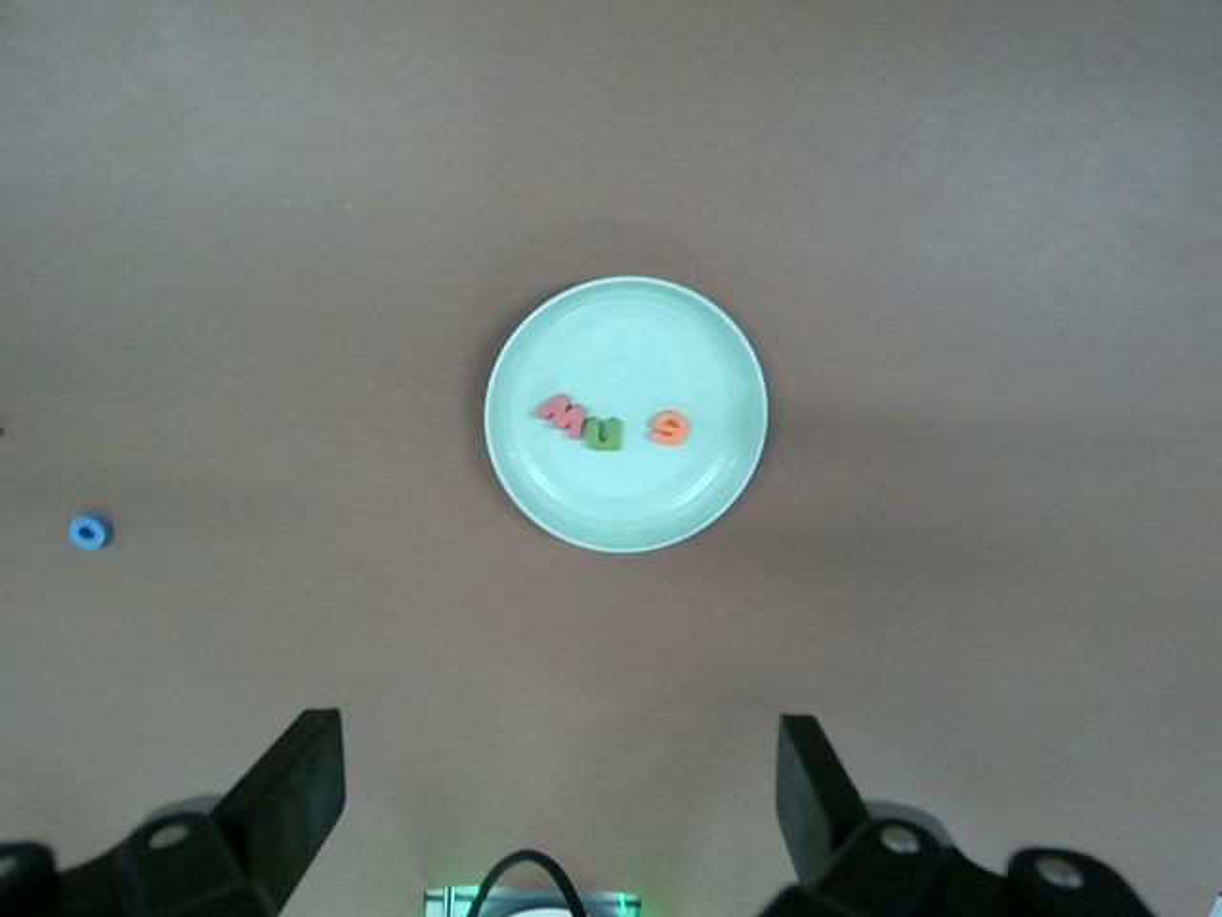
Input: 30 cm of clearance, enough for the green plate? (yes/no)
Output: yes
